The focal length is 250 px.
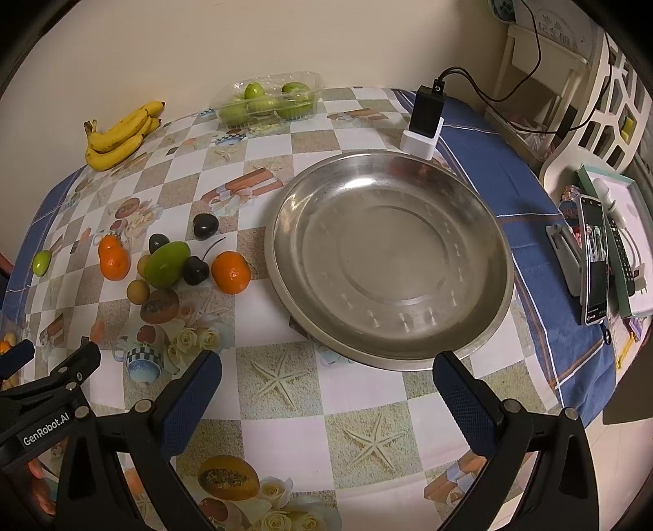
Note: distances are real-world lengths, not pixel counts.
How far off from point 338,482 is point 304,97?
467mm

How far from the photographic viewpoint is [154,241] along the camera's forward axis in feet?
0.74

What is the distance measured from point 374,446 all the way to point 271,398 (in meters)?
0.09

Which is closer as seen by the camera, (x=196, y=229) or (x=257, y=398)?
(x=257, y=398)

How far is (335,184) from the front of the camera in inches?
10.39

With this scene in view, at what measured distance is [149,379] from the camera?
0.596ft

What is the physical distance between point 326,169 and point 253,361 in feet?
0.67

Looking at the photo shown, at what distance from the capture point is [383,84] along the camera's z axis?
1.386ft

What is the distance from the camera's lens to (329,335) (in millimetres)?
170

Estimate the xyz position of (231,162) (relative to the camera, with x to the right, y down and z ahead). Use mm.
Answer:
(-132, -165, 306)

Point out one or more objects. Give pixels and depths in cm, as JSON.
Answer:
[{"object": "empty round steel tray", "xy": [387, 266], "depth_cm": 23.1}, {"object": "round orange tangerine", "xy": [230, 273], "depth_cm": 19.7}]

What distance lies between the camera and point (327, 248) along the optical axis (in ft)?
0.79

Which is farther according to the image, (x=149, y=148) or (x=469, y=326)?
(x=149, y=148)

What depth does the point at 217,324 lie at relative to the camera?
0.682 feet

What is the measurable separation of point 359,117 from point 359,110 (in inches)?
1.26

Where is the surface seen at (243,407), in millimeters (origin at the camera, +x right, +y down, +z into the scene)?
(-66, 102, 176)

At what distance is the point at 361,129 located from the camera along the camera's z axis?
1.113 ft

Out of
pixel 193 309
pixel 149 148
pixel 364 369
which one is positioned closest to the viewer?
pixel 364 369
